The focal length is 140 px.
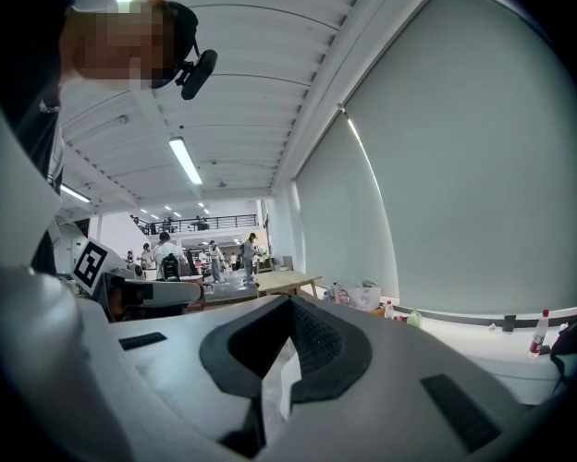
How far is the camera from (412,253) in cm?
80.9

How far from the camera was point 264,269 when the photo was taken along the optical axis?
3838 millimetres

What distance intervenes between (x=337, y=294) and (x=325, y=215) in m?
1.035

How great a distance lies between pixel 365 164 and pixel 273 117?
1406 mm

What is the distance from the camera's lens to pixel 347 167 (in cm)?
138.2

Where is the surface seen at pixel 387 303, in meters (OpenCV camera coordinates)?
(0.731, 0.541, 0.840)

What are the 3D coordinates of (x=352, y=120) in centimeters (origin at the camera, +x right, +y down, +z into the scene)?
(66.1, -113.2, 112.8)

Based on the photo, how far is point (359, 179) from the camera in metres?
1.253

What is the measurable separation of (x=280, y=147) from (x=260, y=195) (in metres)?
1.653

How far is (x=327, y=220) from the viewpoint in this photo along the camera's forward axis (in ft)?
6.167

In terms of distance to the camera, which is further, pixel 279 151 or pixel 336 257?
pixel 279 151

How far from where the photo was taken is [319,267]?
2214 mm

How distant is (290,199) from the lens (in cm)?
276.2

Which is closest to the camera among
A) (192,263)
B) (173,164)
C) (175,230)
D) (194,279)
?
(173,164)

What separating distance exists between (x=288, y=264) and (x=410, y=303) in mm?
2483

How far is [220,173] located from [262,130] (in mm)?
1384

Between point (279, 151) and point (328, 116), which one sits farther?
point (279, 151)

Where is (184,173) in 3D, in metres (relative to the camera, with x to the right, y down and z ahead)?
(-2.121, -1.165, 2.334)

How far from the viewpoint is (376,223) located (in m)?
1.140

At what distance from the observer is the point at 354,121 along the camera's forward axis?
1110mm

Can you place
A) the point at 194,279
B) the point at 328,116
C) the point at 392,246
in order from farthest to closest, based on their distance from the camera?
the point at 194,279
the point at 328,116
the point at 392,246

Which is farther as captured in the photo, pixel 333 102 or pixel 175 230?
pixel 175 230

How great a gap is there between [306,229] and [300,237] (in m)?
0.223
